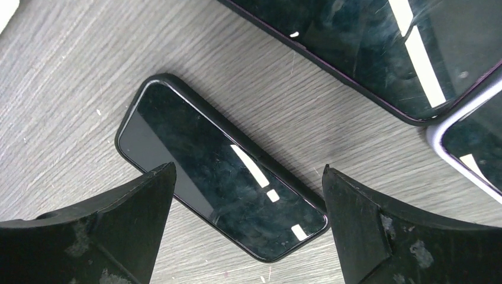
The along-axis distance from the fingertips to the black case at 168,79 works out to 0.044 metres.
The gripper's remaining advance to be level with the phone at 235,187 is 0.006 metres.
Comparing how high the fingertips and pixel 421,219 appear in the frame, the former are higher.
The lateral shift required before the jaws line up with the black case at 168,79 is 0.047 metres left.
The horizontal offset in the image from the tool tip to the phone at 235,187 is 0.008 metres left.
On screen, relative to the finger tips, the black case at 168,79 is higher.
